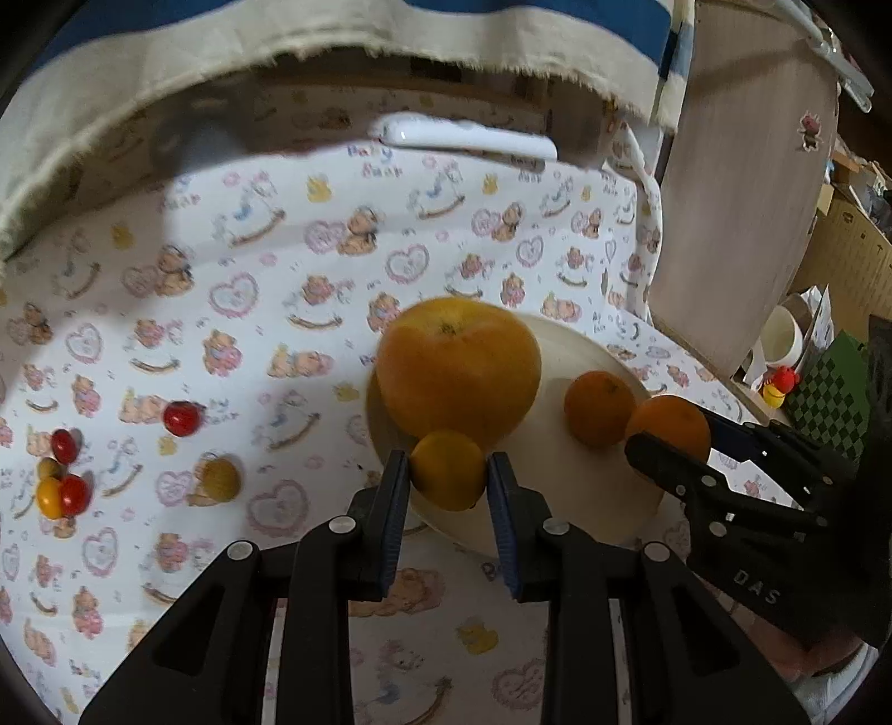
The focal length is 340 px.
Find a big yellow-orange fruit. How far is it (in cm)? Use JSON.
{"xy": [460, 366], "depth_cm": 14.5}
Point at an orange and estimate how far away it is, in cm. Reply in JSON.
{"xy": [673, 419], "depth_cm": 14.2}
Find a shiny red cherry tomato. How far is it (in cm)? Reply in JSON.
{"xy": [181, 414], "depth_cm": 16.6}
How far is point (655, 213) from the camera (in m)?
0.326
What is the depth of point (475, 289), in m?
0.307
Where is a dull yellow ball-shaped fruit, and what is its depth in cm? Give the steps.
Pixel: (447, 467)
Edges: (447, 430), (447, 510)
Size in pixels = 510 - 430 = 80 px
Actual size: about 2.8 cm
Distance = focal length * actual size / size in pixels = 340 * 2.8 / 80 = 11.9 cm
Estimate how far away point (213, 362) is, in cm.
20.8
